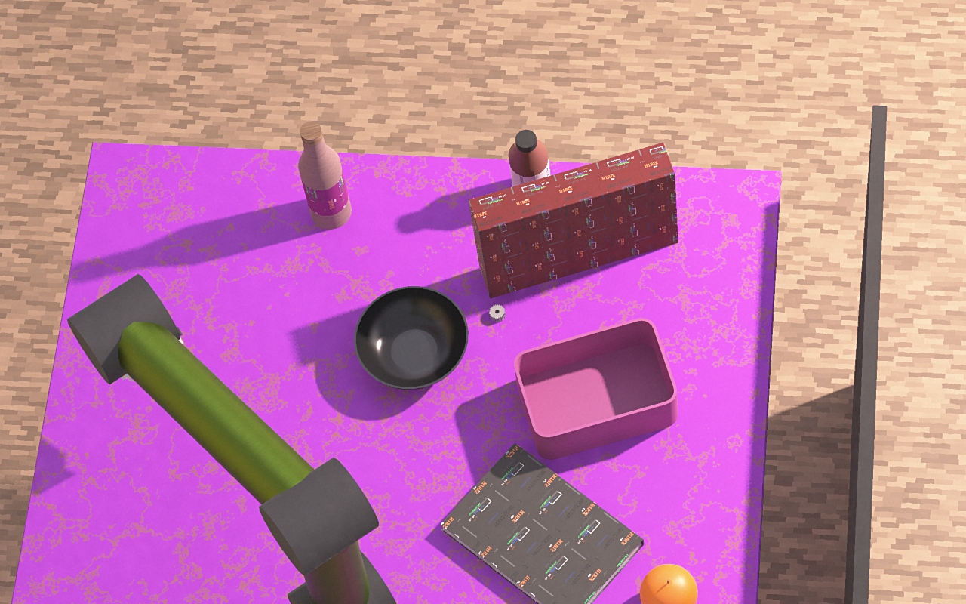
Compute the depth of the bowl @ (411, 337) in camera coordinates.
Options: 1182 centimetres | 711 centimetres | 1964 centimetres | 427 centimetres
=> 427 centimetres
From the camera's point of view, is the gear @ (497, 313) or the spot at pixel (219, 460) farther away?
Options: the spot at pixel (219, 460) | the gear @ (497, 313)
=> the gear @ (497, 313)
The spot at pixel (587, 172): more than 200 centimetres from the lens or not?
Options: No | Yes
=> Yes
Where along the depth axis is the bin @ (596, 388), counting from the camera?
Options: 236 centimetres | 132 centimetres | 422 centimetres | 74 centimetres
=> 422 centimetres
